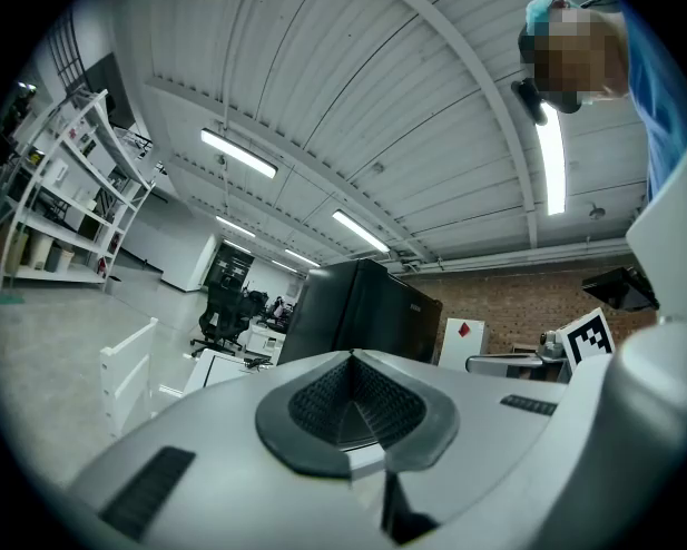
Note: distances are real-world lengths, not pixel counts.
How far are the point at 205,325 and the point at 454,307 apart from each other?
3.865 m

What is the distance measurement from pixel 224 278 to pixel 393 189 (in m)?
2.544

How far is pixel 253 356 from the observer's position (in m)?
2.572

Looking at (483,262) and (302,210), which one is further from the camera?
(302,210)

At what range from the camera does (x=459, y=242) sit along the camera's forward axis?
260.9cm

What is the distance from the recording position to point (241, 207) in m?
3.601

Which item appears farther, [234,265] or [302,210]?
[234,265]

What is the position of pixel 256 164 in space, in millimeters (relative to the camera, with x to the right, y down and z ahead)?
(-1117, -1402, 1781)

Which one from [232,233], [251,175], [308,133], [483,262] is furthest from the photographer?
[232,233]

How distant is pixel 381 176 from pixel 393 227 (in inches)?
37.97

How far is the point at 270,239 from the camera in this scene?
461.5 centimetres

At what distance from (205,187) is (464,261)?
5612 mm

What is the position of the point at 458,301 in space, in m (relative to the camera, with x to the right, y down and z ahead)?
(2.053, 0.483, 2.654)

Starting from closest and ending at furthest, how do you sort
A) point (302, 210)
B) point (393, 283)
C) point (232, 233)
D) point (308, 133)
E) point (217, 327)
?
point (393, 283)
point (308, 133)
point (217, 327)
point (302, 210)
point (232, 233)

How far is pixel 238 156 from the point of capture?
1682 mm

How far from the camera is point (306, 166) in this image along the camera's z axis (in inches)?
75.35

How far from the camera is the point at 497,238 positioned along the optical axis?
2129 millimetres

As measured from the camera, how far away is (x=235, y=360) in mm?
622

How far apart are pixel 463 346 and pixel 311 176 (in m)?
3.223

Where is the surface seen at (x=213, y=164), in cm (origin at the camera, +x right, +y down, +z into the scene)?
(-249.8, -208.2, 239.4)

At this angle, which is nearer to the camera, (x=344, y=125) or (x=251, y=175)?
(x=344, y=125)

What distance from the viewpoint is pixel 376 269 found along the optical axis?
408 millimetres

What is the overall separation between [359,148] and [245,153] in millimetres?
1392
